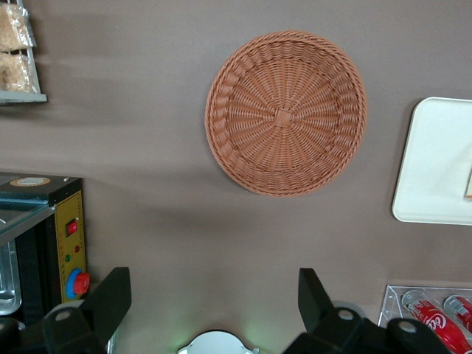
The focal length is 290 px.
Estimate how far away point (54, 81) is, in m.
0.534
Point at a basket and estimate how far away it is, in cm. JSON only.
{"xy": [285, 113], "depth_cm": 55.4}
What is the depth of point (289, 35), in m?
0.477
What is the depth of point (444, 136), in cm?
58.9
